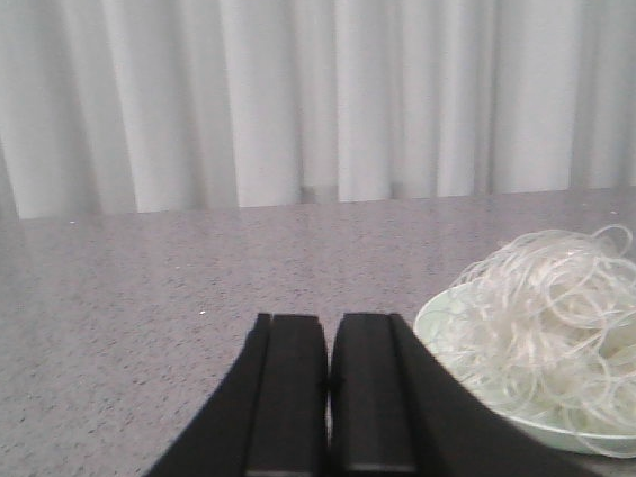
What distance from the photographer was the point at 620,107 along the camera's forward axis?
2.312 ft

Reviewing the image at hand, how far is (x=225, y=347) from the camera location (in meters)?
0.409

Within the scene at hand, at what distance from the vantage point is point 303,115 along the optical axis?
71.1 centimetres

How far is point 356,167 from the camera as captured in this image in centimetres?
70.6

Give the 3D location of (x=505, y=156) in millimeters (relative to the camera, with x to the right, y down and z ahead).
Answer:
(250, -109, 728)

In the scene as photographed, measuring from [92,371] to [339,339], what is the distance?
0.332 m

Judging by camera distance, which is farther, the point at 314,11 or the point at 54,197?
the point at 54,197

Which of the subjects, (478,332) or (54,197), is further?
(54,197)

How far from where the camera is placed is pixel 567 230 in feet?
1.919

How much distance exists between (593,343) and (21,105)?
26.07 inches

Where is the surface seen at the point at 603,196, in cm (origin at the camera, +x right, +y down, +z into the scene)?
(35.6, -5.3, 68.3)

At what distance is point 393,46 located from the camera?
67.8cm

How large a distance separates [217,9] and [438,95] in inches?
11.21

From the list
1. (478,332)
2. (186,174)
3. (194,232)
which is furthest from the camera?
(186,174)

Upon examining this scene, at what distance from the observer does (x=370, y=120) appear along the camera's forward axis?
0.686 m

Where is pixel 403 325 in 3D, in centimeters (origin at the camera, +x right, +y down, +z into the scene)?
(1.7, 1.7, 10.9)

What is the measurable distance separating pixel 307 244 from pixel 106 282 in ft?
0.655

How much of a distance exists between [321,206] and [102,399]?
1.313 ft

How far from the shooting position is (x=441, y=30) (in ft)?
2.136

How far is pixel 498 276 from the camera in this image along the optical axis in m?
0.337

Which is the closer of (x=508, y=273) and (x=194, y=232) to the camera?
(x=508, y=273)

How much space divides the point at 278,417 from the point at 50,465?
284mm

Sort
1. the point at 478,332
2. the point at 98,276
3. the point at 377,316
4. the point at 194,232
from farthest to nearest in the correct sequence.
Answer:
1. the point at 194,232
2. the point at 98,276
3. the point at 478,332
4. the point at 377,316
